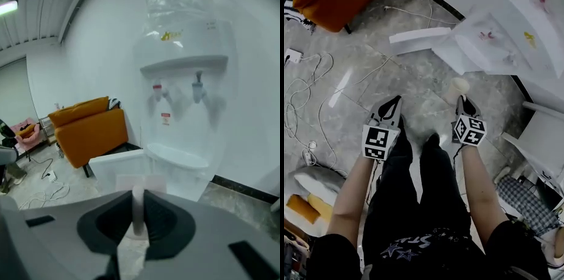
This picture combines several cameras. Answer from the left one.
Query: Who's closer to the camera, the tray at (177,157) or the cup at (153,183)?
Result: The cup is in front.
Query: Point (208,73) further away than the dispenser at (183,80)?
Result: no
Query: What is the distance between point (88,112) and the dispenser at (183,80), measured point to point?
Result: The distance is about 765mm.
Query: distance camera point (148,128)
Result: I'd estimate 362mm.
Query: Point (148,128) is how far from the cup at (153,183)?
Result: Straight line: 263mm.
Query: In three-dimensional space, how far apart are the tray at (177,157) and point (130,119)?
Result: Around 740mm.
